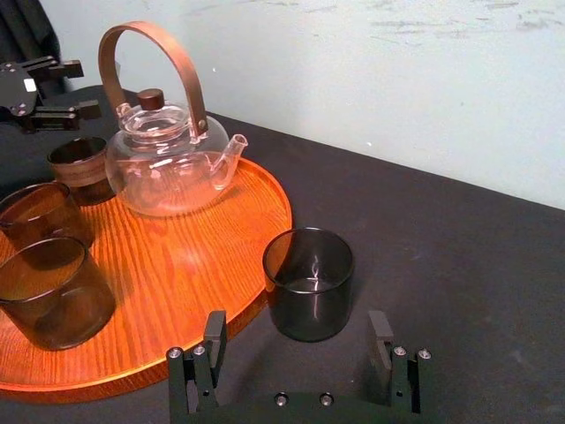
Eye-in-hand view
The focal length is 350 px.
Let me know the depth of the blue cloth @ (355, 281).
I don't see the blue cloth anywhere in the frame.

How far is the round wooden tray @ (180, 264) from me, looking through this camera?
0.333 m

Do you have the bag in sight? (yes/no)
no

